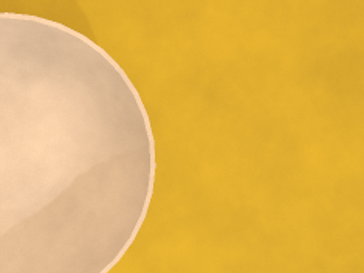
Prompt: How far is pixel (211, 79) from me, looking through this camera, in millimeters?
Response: Approximately 458 millimeters

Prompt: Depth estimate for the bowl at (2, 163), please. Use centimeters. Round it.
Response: Approximately 43 centimeters

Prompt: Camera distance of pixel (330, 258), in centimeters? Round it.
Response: Approximately 50 centimeters

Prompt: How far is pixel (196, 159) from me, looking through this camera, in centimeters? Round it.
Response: Approximately 46 centimeters

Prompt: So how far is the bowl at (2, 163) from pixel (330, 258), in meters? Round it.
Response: Approximately 0.24 meters

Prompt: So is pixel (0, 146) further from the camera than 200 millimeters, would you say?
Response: Yes

